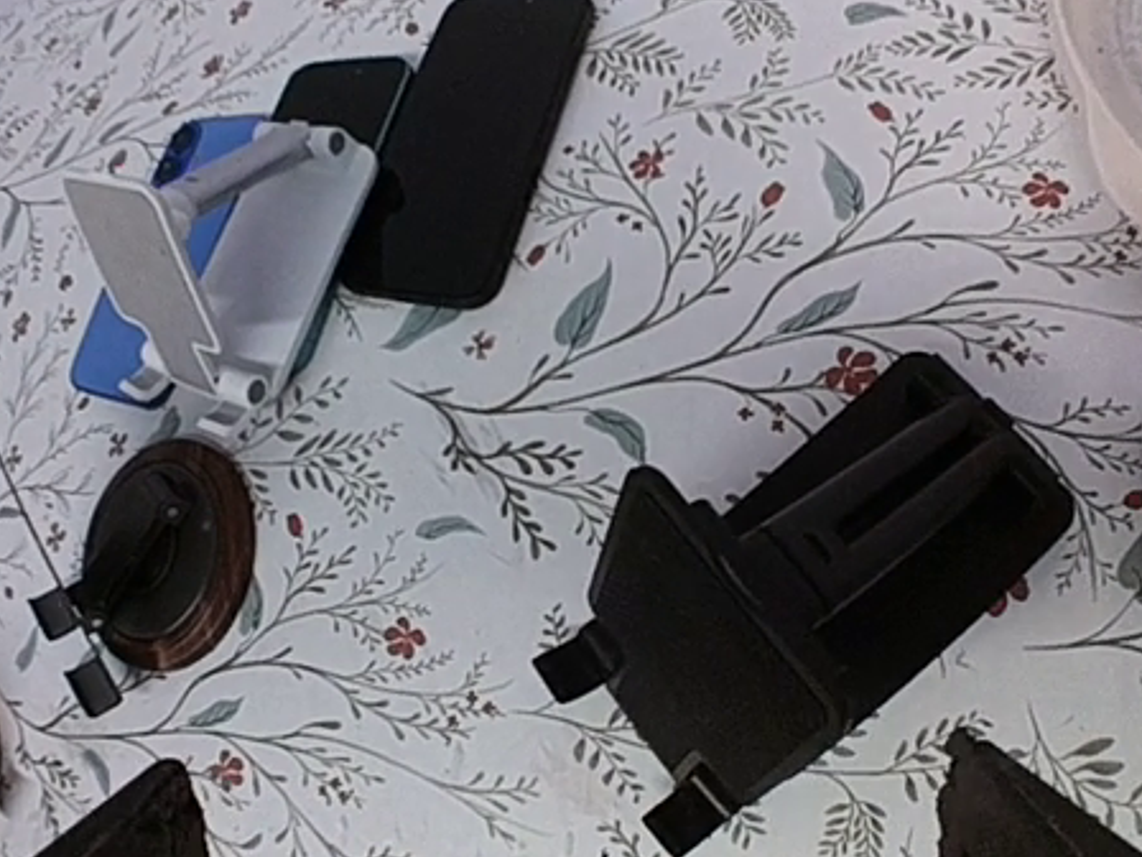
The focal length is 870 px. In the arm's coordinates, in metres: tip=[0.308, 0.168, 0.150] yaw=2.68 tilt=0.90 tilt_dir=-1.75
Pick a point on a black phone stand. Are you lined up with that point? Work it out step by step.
Black phone stand: at (748, 633)
Spot straight below the gripper: (721, 762)
Offset right in the image: about 0.013 m
Offset up in the image: about 0.026 m
Image right, in the arm's axes = (cos(yaw), sin(yaw)) = (cos(2.68), sin(2.68)) = (-0.895, 0.445)
Image up, in the arm's axes = (-sin(yaw), cos(yaw)) = (-0.445, -0.895)
Move = offset right * image right + offset up * image up = 0.013 * (-0.895, 0.445) + 0.026 * (-0.445, -0.895) = (-0.023, -0.017) m
Target = tip + move = (0.308, 0.168) + (-0.023, -0.017) = (0.285, 0.151) m
Distance to move = sqrt((-0.023)^2 + (-0.017)^2) = 0.029 m
Lined up (within 0.02 m)? 0.029 >= 0.02, so no
